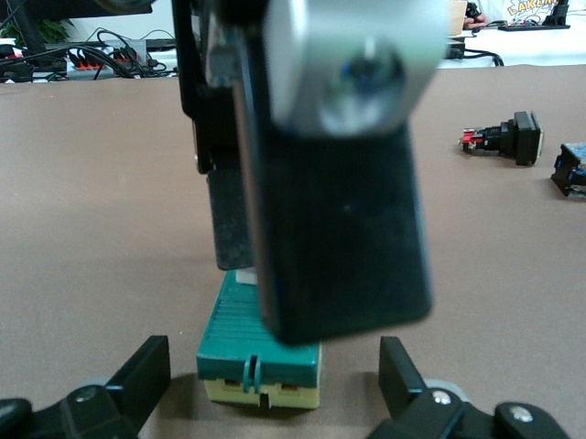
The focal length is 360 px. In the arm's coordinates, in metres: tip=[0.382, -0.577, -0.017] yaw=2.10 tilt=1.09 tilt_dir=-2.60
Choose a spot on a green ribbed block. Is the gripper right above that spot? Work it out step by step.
Green ribbed block: at (247, 320)
Spot straight below the gripper: (273, 357)
Error right in the image ~ -0.006 m
Error up in the image ~ -0.009 m, ignoring height (the point only appears above the landing spot because of the viewpoint)
Image right, in the arm's axes = (cos(yaw), sin(yaw)) = (cos(2.10), sin(2.10)) = (-0.505, 0.863)
Image up, in the arm's axes = (-sin(yaw), cos(yaw)) = (-0.863, -0.505)
Move = error right * image right + error up * image up = -0.006 * (-0.505, 0.863) + (-0.009) * (-0.863, -0.505) = (0.011, -0.001) m
Target = tip + move = (0.382, -0.577) + (0.011, -0.001) = (0.393, -0.578) m
Length of the move = sqrt(0.011**2 + (-0.001)**2) = 0.011 m
Lined up (within 0.02 m)? 0.011 < 0.02, so yes
